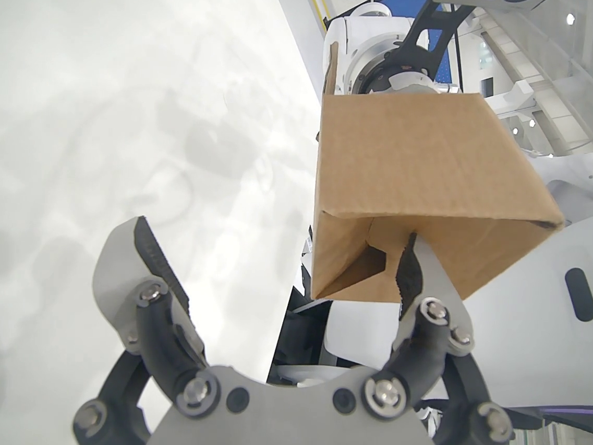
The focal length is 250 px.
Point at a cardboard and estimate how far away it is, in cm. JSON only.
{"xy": [432, 165], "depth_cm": 9.3}
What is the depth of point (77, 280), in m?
0.186
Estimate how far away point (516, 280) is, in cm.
36.0
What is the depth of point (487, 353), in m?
0.353
